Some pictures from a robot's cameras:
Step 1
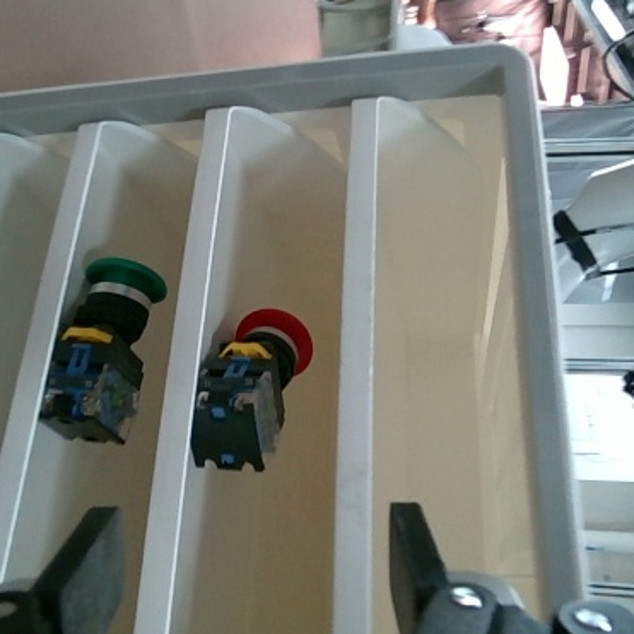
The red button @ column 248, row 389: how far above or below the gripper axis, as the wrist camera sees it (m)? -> up by 0.014
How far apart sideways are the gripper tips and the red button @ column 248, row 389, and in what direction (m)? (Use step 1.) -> left by 0.009
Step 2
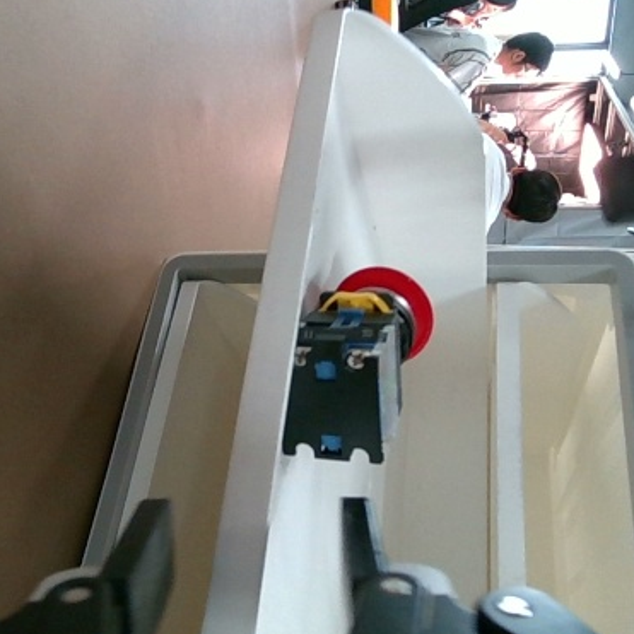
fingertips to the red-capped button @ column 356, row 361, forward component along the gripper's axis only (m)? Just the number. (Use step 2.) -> 0.029
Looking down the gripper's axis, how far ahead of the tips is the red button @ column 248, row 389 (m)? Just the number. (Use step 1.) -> 0.093
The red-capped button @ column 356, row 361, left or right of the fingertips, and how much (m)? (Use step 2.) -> right by 0.027
